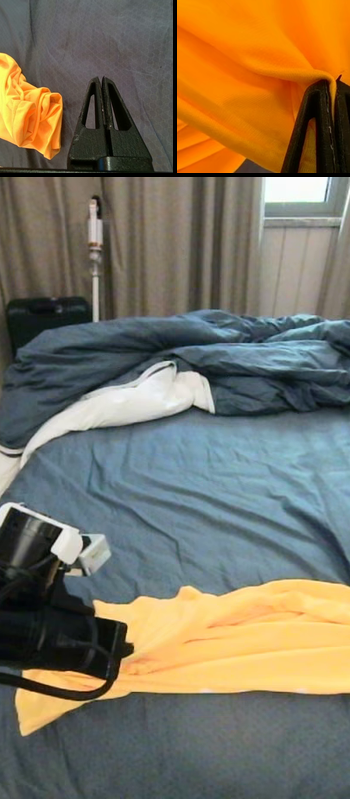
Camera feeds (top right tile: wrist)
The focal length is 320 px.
Query: What is the range offset of point x=202, y=167 behind point x=203, y=83? No need to be exact. Answer in a sentence.
Result: Relative to point x=203, y=83, point x=202, y=167 is further back by 3 centimetres.
Query: For this image, determine the depth of the fabric @ x=262, y=39. No need to be exact. Answer in a sentence.
Result: The estimated depth of the fabric @ x=262, y=39 from the camera is 13 centimetres.
Query: In this image, is point x=224, y=33 over 20 centimetres away from the camera? (Y/N)
Result: N
Query: Report the depth value at point x=281, y=27. No need to be exact. Answer in a sentence.
Result: Point x=281, y=27 is at a depth of 14 centimetres.
Query: Find the distance between point x=245, y=92 and the camera. No need to be exact. Answer in a sentence.
Result: The estimated depth of point x=245, y=92 from the camera is 14 centimetres.
Query: How far is point x=303, y=86 from where the picture was taken? No need to be exact. Answer in a sentence.
Result: The camera is separated from point x=303, y=86 by 13 centimetres.
Query: Quick check: how far is the fabric @ x=262, y=39 from point x=196, y=110? No need to be exact. Answer in a sentence.
Result: A string stretched from the fabric @ x=262, y=39 to point x=196, y=110 would measure 4 centimetres.
Query: From this vantage point, how far off is point x=196, y=110? No need to be exact. Answer in a sentence.
Result: Point x=196, y=110 sits 13 centimetres from the camera.
